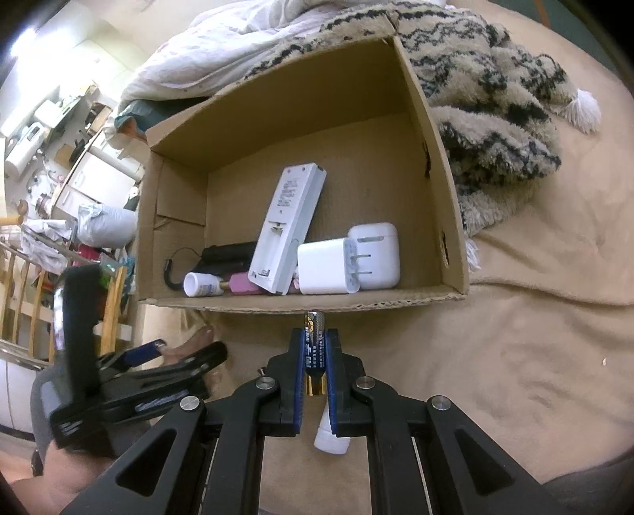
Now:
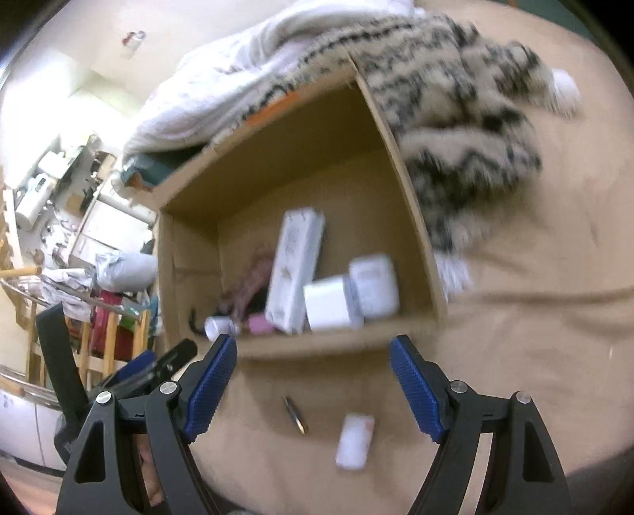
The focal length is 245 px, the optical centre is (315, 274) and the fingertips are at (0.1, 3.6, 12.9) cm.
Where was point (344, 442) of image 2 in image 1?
[326, 420]
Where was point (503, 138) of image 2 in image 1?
[526, 131]
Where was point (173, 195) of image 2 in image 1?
[169, 133]
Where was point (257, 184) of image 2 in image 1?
[259, 134]
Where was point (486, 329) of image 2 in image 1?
[489, 314]
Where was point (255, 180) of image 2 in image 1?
[259, 128]
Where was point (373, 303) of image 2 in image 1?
[372, 271]
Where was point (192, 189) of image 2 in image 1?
[190, 129]
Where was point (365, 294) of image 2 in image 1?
[365, 261]
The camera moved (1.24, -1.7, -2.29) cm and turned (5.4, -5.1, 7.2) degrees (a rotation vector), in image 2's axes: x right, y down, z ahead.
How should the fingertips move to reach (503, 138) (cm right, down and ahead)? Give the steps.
In image 1: (526, 131)
Lens distortion: too large to triangulate
Estimated depth ~ 14.0 cm
Right of the camera ~ 16.4 cm
Down from the camera ~ -11.9 cm
From the fingertips = (right, down, depth) - fingertips = (16.4, -11.9, 14.0) - (0.1, 3.6, 12.9) = (16.3, -15.5, 1.1) cm
Between the fingers? no
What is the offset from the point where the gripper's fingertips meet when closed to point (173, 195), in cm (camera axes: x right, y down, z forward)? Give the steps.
In image 1: (169, 133)
Lens distortion: too large to triangulate
Estimated depth ~ 25.0 cm
Right of the camera ~ -17.3 cm
Down from the camera ~ -9.7 cm
From the fingertips = (right, down, depth) - fingertips = (-17.3, -9.7, 25.0) - (0.1, 3.6, 12.9) = (-17.4, -13.3, 12.1) cm
Between the fingers? no
